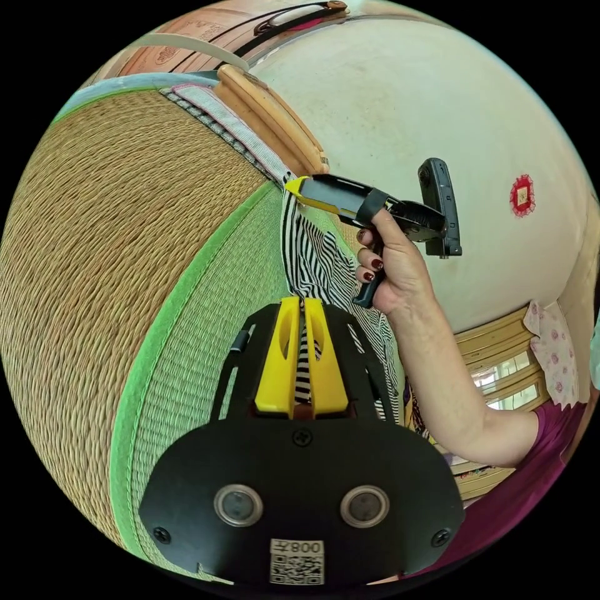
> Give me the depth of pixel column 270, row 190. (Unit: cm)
around 25.8 centimetres
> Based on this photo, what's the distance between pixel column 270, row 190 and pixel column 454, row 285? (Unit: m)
around 1.422 metres
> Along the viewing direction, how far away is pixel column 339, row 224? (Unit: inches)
around 22.1 inches
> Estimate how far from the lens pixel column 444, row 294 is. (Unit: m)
around 1.106 metres
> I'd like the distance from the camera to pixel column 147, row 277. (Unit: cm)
around 9.3 centimetres
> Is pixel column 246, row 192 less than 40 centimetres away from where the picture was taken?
yes
